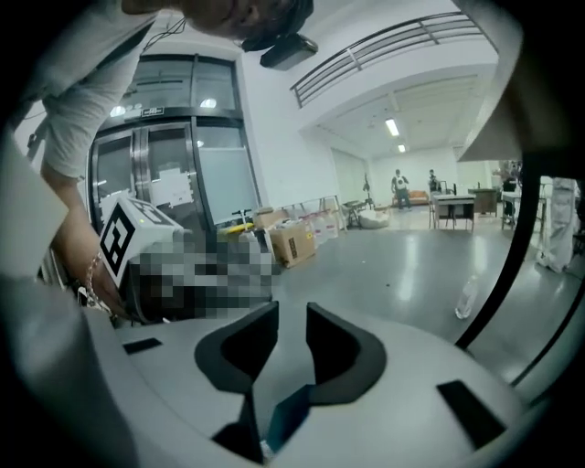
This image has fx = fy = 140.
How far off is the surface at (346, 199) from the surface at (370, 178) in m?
About 2.76 m

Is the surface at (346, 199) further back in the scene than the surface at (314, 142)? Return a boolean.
True

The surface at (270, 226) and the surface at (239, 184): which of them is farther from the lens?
The surface at (239, 184)

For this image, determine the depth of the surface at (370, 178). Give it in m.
About 5.85 m

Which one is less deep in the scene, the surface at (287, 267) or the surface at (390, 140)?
The surface at (287, 267)

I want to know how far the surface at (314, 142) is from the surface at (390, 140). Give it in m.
About 3.57 m

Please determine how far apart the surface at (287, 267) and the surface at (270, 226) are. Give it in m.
About 0.63 m

